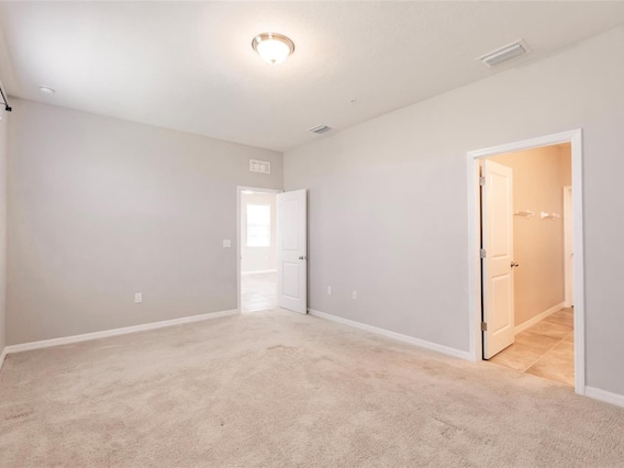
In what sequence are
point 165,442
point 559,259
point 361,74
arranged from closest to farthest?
1. point 165,442
2. point 361,74
3. point 559,259

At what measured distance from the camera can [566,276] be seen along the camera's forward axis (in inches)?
214

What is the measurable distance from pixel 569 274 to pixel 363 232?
13.1ft

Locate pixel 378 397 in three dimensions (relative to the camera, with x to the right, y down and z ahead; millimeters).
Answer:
(522, 1278, 2501)

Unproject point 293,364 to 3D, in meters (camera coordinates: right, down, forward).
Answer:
(-0.18, 1.29, 3.19)

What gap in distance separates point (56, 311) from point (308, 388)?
3233mm

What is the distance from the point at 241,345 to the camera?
148 inches

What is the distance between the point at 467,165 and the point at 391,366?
2156 mm

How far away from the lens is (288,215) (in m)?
5.63

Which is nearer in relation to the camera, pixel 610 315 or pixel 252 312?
pixel 610 315

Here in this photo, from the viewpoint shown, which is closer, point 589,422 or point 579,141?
point 589,422

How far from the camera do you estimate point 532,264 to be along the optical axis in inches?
177

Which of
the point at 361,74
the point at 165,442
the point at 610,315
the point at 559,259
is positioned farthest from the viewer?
the point at 559,259

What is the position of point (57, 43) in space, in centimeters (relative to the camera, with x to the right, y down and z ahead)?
(-201, -151, 258)

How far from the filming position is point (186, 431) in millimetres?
2110

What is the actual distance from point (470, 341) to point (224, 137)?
4.38 meters

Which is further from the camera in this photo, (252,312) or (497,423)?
(252,312)

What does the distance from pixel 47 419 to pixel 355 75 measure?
368cm

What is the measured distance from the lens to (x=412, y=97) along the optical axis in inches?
140

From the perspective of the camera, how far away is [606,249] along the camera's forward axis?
239 cm

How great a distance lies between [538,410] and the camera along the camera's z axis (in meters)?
2.28

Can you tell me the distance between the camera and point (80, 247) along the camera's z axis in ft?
13.2

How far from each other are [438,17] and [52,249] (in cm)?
459
